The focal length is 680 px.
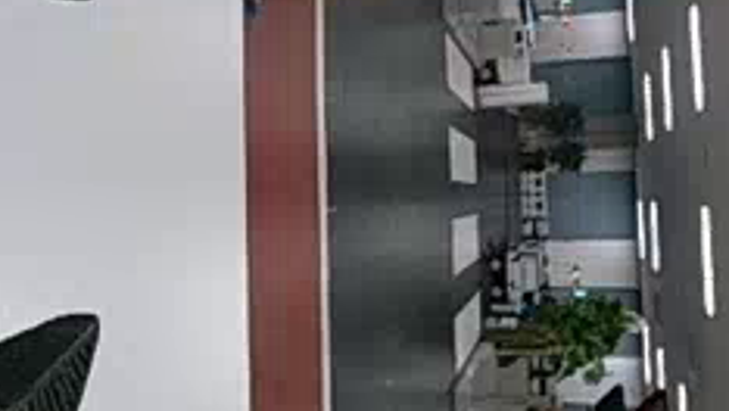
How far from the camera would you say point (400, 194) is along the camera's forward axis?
186.70 inches

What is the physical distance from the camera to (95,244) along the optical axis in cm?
37.8

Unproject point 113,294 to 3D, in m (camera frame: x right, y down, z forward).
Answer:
(-0.145, 0.051, 0.394)

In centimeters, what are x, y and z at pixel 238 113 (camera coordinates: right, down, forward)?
(-10.0, -7.3, 53.2)

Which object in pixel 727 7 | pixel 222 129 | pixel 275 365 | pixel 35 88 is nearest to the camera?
pixel 35 88

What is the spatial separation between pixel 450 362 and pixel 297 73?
4048 mm

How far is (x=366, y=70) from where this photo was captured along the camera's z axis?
3.974 m

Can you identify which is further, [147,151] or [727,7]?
[727,7]

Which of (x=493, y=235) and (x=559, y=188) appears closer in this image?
(x=493, y=235)

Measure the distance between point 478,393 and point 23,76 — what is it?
7287 mm

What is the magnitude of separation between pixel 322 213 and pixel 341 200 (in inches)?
11.30

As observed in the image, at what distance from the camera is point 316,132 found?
3194 mm

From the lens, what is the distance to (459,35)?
7474 mm

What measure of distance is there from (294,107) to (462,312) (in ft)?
15.539

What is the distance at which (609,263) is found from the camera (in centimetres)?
1367.5

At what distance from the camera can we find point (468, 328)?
7489mm

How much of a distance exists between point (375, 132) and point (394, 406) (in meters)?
1.742

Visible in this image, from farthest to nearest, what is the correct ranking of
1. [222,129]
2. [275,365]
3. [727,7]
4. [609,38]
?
[609,38]
[727,7]
[275,365]
[222,129]

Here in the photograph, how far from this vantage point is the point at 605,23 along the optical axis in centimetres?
1295.8

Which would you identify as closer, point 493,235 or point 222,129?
point 222,129

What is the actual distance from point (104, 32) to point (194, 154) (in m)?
0.115

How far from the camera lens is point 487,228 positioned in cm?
942.3

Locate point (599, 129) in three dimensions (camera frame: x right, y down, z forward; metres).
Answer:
(4.666, -1.529, 13.377)
